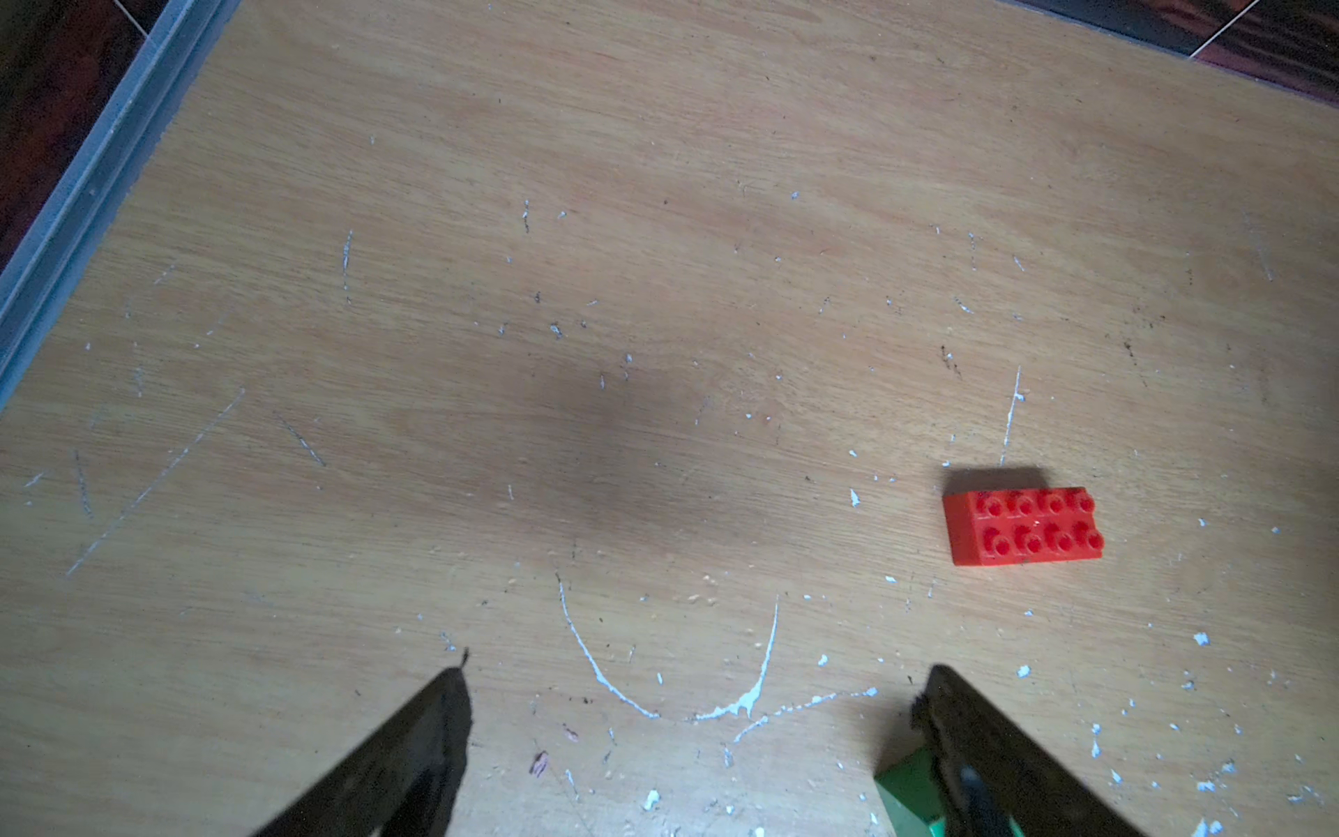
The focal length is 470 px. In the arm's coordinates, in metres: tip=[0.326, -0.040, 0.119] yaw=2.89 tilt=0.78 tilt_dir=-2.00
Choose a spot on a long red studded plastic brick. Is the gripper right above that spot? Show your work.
Long red studded plastic brick: pixel (1006, 527)
Spot straight below the gripper: (640, 629)
Offset right in the picture ≈ 0.168 m
Offset up in the picture ≈ 0.040 m
Picture right, in the arm's axes = (cos(yaw), sin(yaw)) = (cos(2.89), sin(2.89)) = (-0.969, 0.249)
Picture up, in the arm's axes = (-sin(yaw), cos(yaw)) = (-0.249, -0.969)
Move = offset right × picture right + offset up × picture up = 0.168 × (-0.969, 0.249) + 0.040 × (-0.249, -0.969) = (-0.173, 0.003) m
Target = tip + move = (0.326, -0.040) + (-0.173, 0.003) = (0.153, -0.037) m
Length of the move = √((-0.173)² + 0.003²) = 0.173 m
Lined up (within 0.02 m)? 0.173 ≥ 0.02, so no
